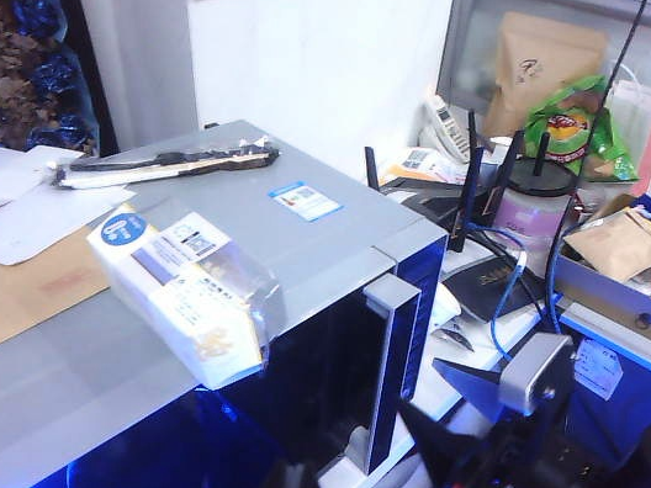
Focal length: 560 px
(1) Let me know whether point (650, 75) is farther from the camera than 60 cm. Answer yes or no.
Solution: Yes.
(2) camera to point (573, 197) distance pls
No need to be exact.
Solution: 96 cm.
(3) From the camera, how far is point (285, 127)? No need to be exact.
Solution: 91 cm.
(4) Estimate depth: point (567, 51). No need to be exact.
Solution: 103 cm.
